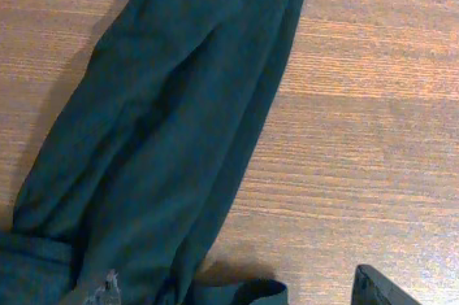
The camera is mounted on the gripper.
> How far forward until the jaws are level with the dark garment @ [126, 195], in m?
approx. 0.204 metres
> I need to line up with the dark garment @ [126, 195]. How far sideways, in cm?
8.7 centimetres to the left
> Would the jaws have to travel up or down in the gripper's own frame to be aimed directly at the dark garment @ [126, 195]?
down
